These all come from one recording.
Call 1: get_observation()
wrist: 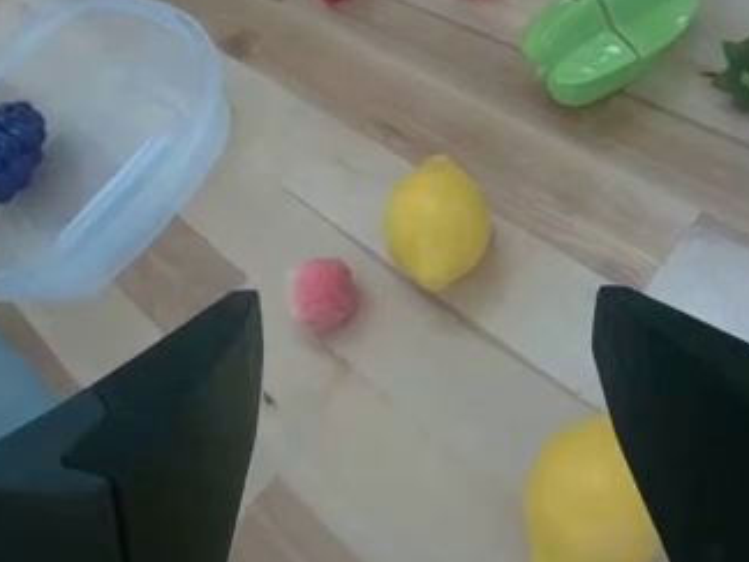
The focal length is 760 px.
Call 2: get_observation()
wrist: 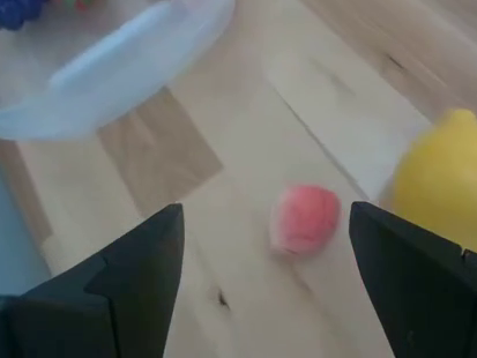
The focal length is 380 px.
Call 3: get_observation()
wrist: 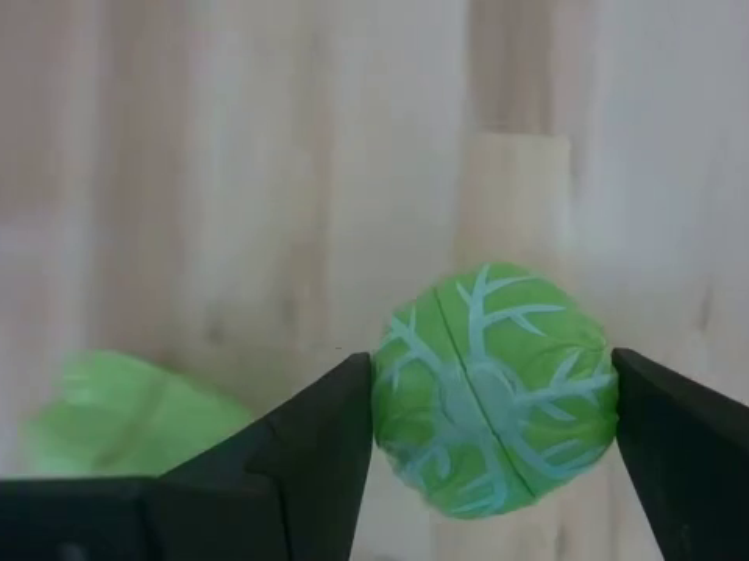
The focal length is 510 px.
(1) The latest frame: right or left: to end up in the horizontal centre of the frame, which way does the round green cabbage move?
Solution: left
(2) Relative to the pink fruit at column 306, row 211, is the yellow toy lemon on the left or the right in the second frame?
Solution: right
